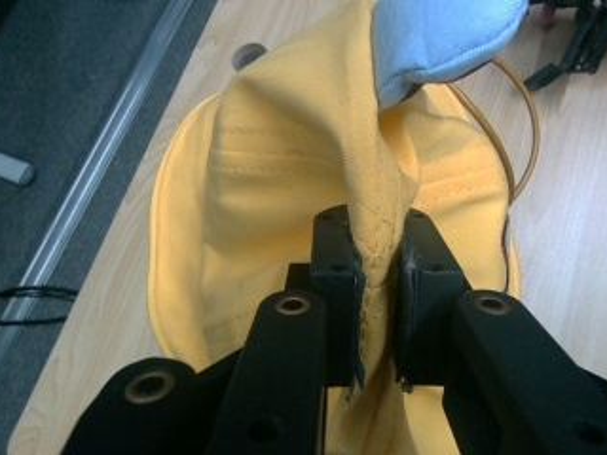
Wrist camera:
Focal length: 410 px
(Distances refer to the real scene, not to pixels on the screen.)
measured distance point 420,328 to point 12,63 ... 1.903 metres
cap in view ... Yes
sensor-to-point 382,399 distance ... 0.092 metres
